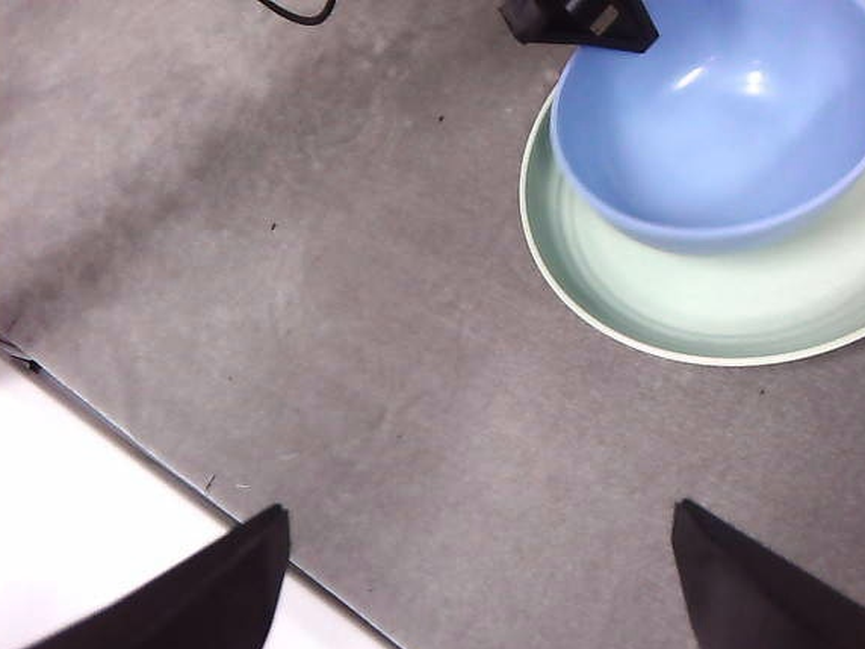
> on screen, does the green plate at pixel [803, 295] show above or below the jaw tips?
The green plate at pixel [803, 295] appears above the jaw tips in the photo.
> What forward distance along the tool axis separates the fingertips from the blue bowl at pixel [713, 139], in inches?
Roughly 10.0 in ahead of the tips.
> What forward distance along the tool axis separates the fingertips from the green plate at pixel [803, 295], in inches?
Roughly 7.3 in ahead of the tips.
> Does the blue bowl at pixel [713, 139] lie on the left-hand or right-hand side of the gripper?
Pretty sure it's right.
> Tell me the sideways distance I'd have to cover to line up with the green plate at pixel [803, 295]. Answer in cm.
Approximately 14.0 cm right.
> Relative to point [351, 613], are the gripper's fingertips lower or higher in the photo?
In the photo, the gripper's fingertips appear higher than point [351, 613].
